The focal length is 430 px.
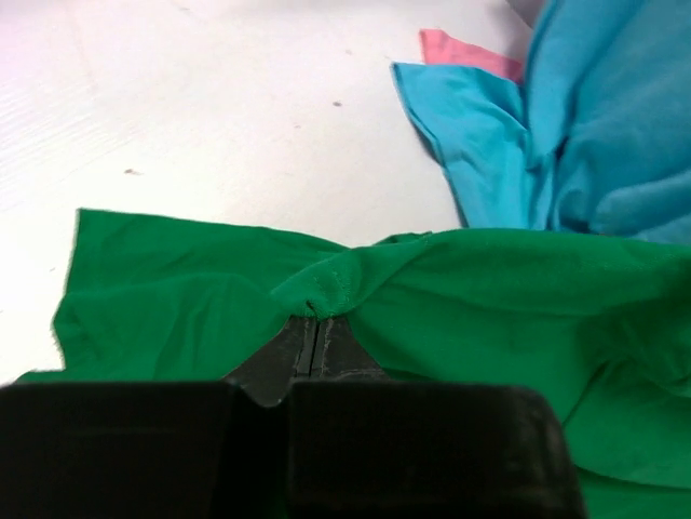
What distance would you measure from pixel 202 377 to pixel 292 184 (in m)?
0.182

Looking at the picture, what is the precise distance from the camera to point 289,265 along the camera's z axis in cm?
32.7

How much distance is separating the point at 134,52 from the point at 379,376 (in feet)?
1.237

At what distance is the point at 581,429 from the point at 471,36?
0.501 metres

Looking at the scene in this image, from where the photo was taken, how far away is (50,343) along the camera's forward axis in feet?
0.868

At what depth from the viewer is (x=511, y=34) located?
23.26 inches

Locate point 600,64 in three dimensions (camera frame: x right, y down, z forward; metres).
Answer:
(0.280, -0.211, 0.445)

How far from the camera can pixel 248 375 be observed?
0.083 meters

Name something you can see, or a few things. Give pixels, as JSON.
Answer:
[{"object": "t-shirt", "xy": [324, 283]}]

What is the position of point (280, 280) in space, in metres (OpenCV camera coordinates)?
(-0.043, 0.013, 0.320)

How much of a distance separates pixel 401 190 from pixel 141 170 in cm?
23.4

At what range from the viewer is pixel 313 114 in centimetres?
40.6

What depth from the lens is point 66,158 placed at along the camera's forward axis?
30.2cm

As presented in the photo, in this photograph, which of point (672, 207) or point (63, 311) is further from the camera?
point (672, 207)

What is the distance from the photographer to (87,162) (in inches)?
12.09

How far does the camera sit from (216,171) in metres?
0.347

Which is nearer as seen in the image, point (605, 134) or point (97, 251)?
point (97, 251)

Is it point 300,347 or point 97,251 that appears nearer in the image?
point 300,347
